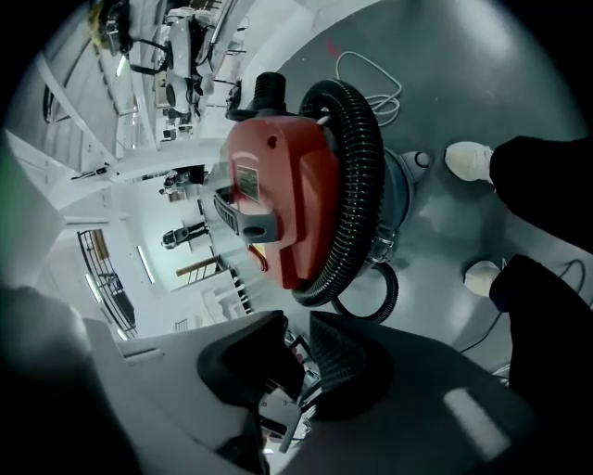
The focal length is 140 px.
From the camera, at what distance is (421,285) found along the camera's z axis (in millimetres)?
374

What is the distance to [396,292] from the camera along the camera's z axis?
0.351 metres

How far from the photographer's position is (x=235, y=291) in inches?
90.61

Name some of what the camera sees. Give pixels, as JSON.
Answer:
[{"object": "black corrugated hose", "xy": [357, 186]}]

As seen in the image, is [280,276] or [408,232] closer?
[280,276]

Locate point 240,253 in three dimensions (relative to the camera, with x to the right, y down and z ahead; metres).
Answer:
(-0.823, 0.178, 1.971)

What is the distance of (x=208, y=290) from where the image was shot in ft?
7.494

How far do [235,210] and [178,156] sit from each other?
5.595 feet

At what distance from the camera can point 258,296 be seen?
1.935m

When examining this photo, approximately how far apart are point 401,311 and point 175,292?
309.1 cm

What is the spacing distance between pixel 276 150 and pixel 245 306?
307.1cm

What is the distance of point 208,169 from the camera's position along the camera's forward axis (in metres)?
2.053

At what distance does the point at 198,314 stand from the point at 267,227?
305.6 cm

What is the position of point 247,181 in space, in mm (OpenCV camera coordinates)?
(-61, -76, 164)

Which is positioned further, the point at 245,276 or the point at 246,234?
the point at 245,276

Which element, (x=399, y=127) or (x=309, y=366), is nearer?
(x=399, y=127)

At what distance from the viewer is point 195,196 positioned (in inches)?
152.05

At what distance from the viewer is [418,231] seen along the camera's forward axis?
351mm
